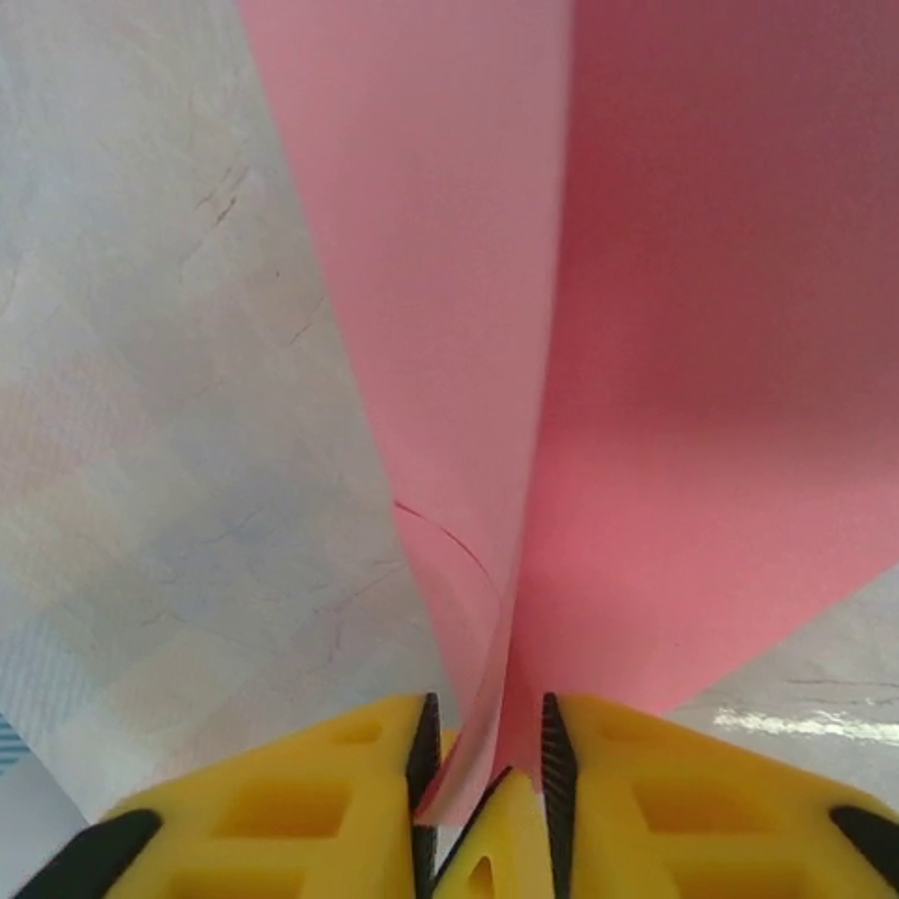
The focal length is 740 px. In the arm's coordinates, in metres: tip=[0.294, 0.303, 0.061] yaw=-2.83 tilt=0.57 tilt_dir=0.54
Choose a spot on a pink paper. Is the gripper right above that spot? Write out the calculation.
Pink paper: pixel (613, 229)
Going straight down, the gripper lands at: (634, 525)
Error right in the picture ≈ -0.009 m
Error up in the picture ≈ 0.049 m
Picture right, in the arm's axes = (cos(yaw), sin(yaw)) = (cos(-2.83), sin(-2.83)) = (-0.952, -0.307)
Picture up, in the arm's axes = (-sin(yaw), cos(yaw)) = (0.307, -0.952)
Move = error right × picture right + error up × picture up = -0.009 × (-0.952, -0.307) + 0.049 × (0.307, -0.952) = (0.024, -0.044) m
Target = tip + move = (0.294, 0.303) + (0.024, -0.044) = (0.318, 0.259) m
Distance to move = √(0.024² + (-0.044)²) = 0.050 m
Lined up (within 0.02 m)? 0.050 ≥ 0.02, so no
